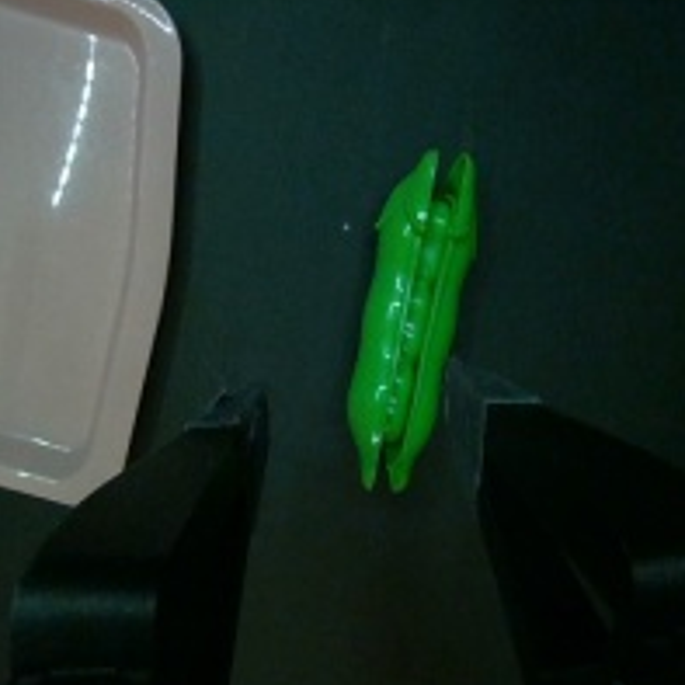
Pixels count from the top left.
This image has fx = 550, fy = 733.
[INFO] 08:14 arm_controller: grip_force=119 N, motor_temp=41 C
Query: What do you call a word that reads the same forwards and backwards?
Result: A palindrome
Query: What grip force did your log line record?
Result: 119 N
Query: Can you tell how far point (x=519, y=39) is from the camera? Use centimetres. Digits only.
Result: 19.5
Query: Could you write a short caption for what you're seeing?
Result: A gripper's dark jaws reach toward a glossy green pea pod on a dark surface, beside a pale pink tray.
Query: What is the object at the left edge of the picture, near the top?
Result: It is a shiny, pale pink tray with a raised rim, only partly in view.
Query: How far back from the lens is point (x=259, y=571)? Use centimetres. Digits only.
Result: 20.7
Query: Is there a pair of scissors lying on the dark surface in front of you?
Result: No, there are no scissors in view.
